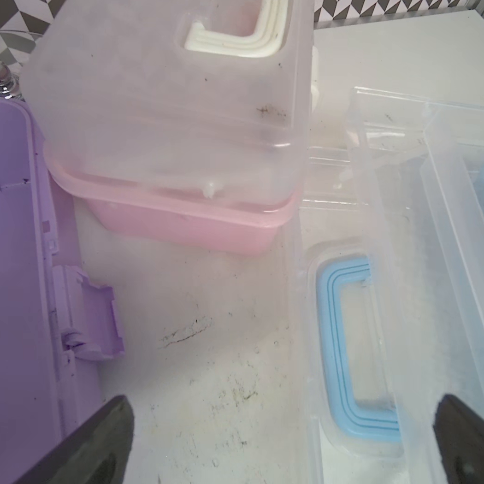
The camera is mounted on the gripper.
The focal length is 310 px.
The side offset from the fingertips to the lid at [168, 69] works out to 2 inches left.
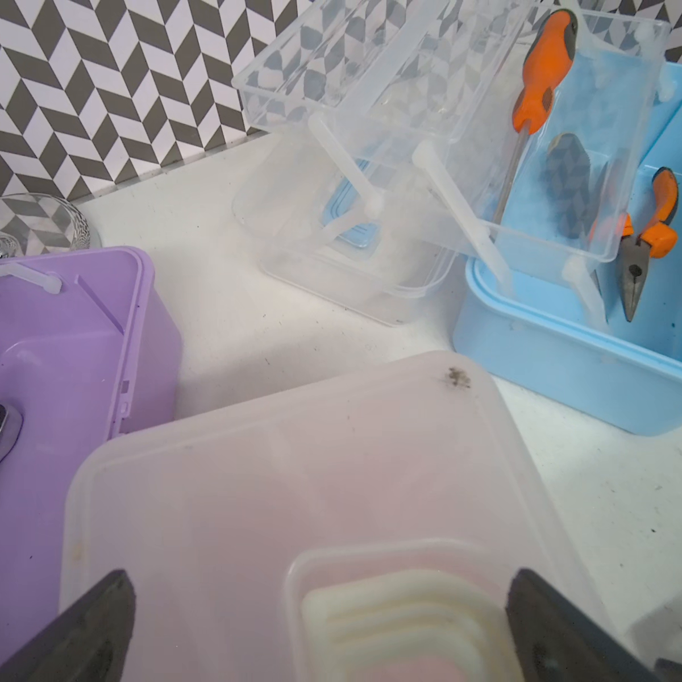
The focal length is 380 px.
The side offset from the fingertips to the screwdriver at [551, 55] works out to 7 inches right.
